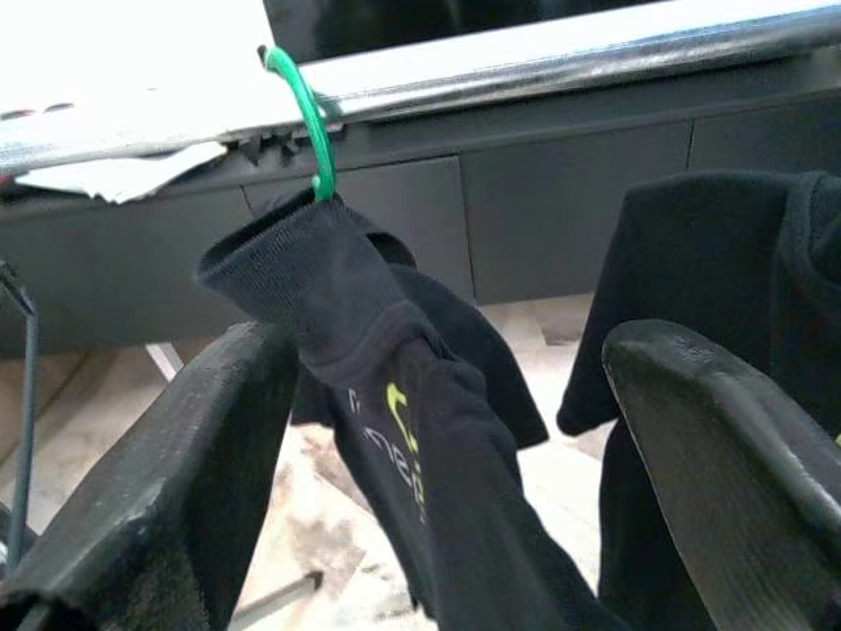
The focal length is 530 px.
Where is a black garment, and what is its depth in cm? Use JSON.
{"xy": [393, 383], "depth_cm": 19.5}
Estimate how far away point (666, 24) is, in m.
0.16
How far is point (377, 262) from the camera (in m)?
0.21
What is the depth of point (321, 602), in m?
0.86
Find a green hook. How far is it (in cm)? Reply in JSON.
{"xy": [309, 125], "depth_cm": 18.0}
